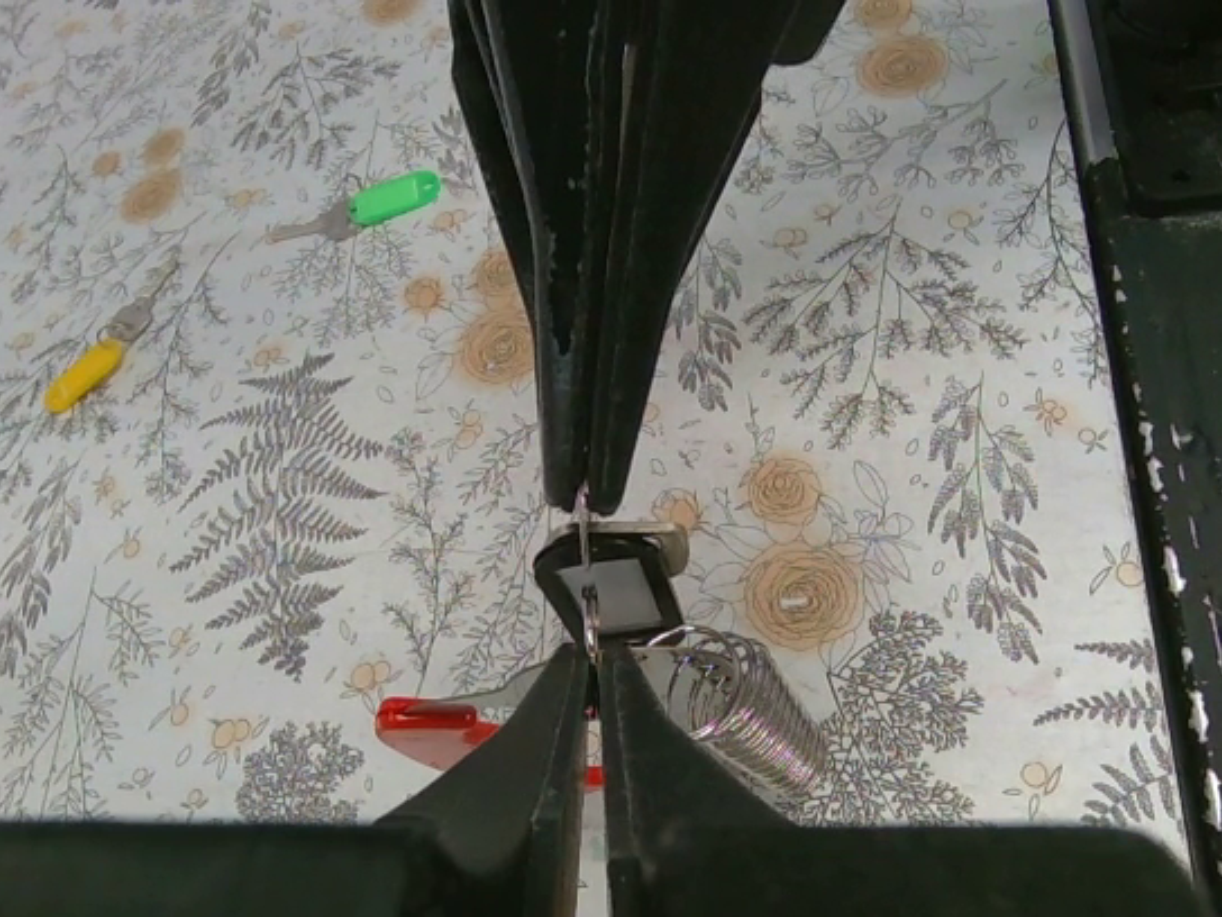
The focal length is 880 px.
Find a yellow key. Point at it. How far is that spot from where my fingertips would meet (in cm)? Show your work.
Where the fingertips would meet: pixel (589, 660), depth: about 14.9 cm
Yellow key: pixel (99, 360), depth: about 43.2 cm
Forward = object depth - fingertip depth = 43.2 - 14.9 = 28.3 cm
Right of the fingertips: about -25.1 cm
Down from the fingertips: about -11.3 cm
Distance = sqrt(forward^2 + right^2 + down^2) = sqrt(28.3^2 + (-25.1)^2 + (-11.3)^2) = 39.5 cm
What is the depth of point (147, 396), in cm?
42.0
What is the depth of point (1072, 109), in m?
0.356
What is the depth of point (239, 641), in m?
0.348
